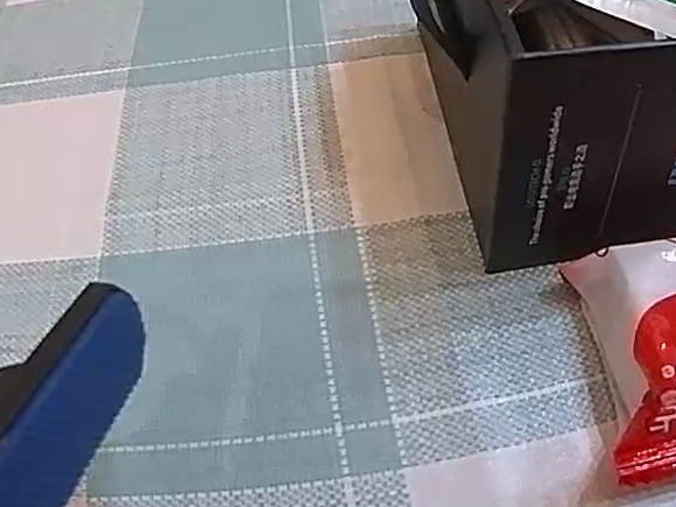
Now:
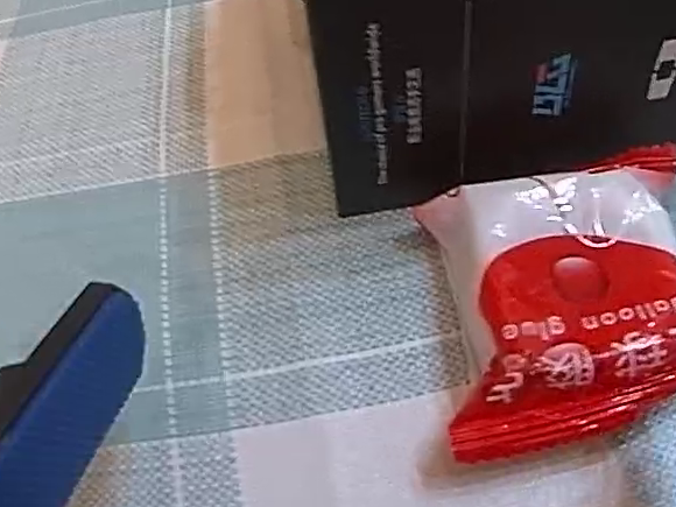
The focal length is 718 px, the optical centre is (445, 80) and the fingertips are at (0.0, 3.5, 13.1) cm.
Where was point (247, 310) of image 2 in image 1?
[409, 358]
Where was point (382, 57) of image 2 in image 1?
[559, 135]
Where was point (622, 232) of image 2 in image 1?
out of view
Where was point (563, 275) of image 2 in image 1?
out of view
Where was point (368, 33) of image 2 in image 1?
[554, 114]
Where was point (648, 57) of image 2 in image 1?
out of view
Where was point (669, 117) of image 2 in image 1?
out of view
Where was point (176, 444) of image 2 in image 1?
[350, 483]
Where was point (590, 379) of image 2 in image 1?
out of view
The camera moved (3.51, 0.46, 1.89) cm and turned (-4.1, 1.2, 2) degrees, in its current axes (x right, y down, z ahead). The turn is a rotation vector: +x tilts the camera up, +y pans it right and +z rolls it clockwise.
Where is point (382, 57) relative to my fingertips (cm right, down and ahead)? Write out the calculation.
Same point in image 1: (559, 135)
Lens distortion: small
Without the rotation = (559, 135) rotated by (4.1, -1.2, -2) degrees = (544, 80)
Shift in x = 544 − 382 = 162 px
Pixels from centre = 544 − 445 = 99 px
Depth = (focal length × move right − pixels from centre × move ahead) ÷ shift = (718 × 3.51 − 99 × 1.89) ÷ 162 = (2520.18 − 187.11) ÷ 162 = 2333.07 ÷ 162 = 14.4 cm
Right of the camera = (x − centre x) × depth ÷ focal length = (382 − 445) × 14.4 ÷ 718 = -1.3 cm
Down from the camera = (y − centre y) × depth ÷ focal length = (57 − 80) × 14.4 ÷ 718 = -0.5 cm
Offset = (right, down, depth) − fingertips = (-1.3, -0.5, 14.4) − (0.0, 3.5, 13.1) = (-1.3, -4.0, 1.3) cm
Between the fingers? no
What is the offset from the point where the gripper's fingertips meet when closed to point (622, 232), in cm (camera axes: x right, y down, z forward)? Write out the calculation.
Same point in image 1: out of view, so can't triangulate
Depth ≈ 14.8 cm
Right of the camera ≈ 3.8 cm
Down from the camera ≈ 3.3 cm
Offset = (right, down, depth) − fingertips = (3.8, 3.3, 14.8) − (0.0, 3.5, 13.1) = (3.8, -0.2, 1.7) cm
Between the fingers? no
